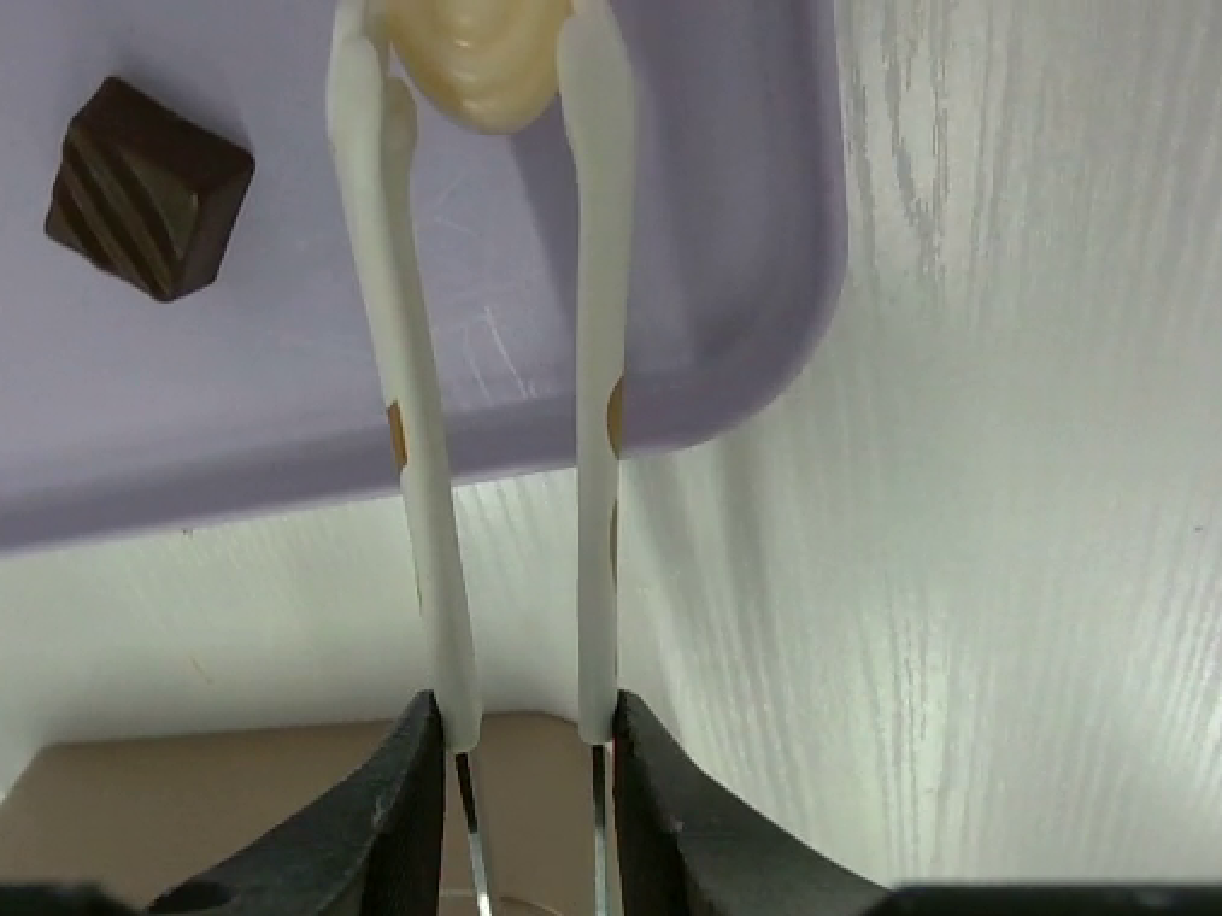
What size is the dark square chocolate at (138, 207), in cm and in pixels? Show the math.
Actual size ≈ 2.7 cm
Endpoints: (105, 268), (187, 123)
Size in the image = √((187 - 105)² + (268 - 123)²) = 167 px
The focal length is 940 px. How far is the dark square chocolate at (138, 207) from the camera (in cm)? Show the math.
Distance from the camera = focal length · actual size / size in the image = 940 · 2.7 / 167 = 15.2 cm
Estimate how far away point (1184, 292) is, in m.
0.153
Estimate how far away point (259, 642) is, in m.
0.236
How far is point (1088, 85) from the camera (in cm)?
13.7
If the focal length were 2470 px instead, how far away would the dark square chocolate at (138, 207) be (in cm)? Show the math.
Distance from the camera = focal length · actual size / size in the image = 2470 · 2.7 / 167 = 39.9 cm
